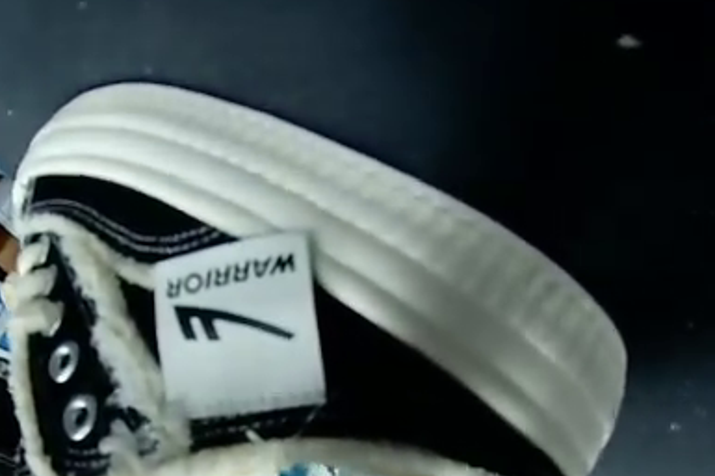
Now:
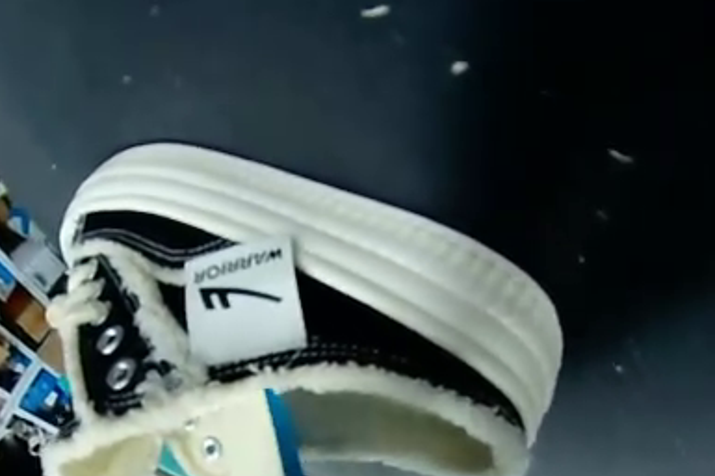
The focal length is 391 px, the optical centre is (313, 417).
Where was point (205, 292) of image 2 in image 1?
[182, 313]
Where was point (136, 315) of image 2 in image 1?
[94, 330]
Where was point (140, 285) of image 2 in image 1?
[97, 285]
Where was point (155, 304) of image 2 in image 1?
[117, 317]
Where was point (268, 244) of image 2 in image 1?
[274, 245]
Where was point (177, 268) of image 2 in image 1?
[145, 263]
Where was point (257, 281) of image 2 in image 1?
[257, 304]
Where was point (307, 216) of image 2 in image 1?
[325, 198]
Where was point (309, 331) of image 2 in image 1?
[328, 384]
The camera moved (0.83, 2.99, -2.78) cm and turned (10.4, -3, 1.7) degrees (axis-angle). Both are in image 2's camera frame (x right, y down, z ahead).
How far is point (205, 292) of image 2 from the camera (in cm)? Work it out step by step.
Match in image 1: (182, 313)
Lens distortion: too large to triangulate
Depth by eye ≈ 10.8 cm
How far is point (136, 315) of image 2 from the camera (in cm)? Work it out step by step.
Match in image 1: (94, 330)
Lens distortion: too large to triangulate
Depth by eye ≈ 11.9 cm
